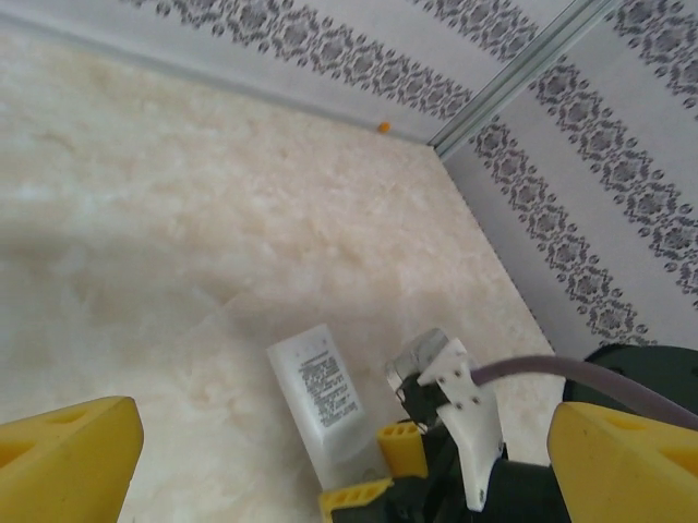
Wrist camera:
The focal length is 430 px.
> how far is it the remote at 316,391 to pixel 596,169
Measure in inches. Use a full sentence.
The distance from the remote at 316,391 to pixel 596,169 is 23.7 in.
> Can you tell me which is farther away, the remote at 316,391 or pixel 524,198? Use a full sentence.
Given the remote at 316,391 and pixel 524,198, the farther one from the lens is pixel 524,198.
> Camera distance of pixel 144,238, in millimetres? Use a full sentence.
The range from the camera to pixel 144,238 is 320 mm.
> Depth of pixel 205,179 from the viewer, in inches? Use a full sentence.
From the lens, pixel 205,179 is about 15.3 in away.
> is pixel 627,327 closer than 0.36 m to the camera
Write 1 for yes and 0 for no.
0
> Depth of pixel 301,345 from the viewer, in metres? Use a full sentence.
Measured from the camera, pixel 301,345 is 0.280 m away.
